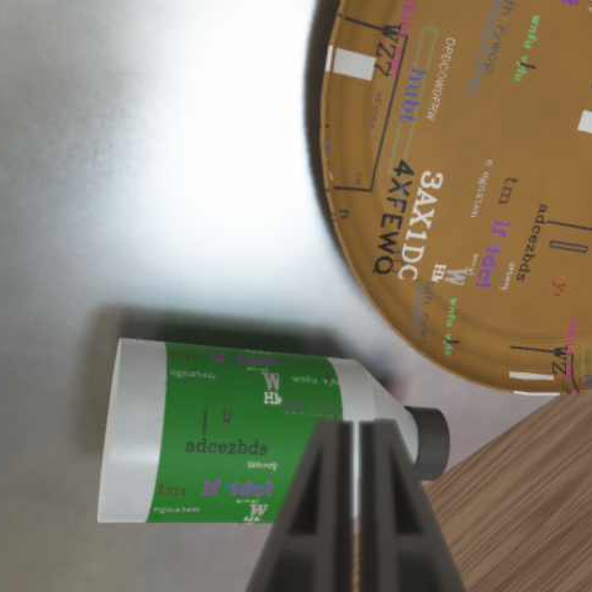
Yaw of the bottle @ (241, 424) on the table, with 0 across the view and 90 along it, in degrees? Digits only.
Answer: 12
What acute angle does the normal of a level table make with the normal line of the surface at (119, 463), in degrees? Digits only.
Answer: 11
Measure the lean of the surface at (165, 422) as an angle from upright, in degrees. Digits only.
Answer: 53
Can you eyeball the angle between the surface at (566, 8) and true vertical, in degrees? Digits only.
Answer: 90
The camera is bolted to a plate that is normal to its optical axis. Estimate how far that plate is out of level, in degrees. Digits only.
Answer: 25
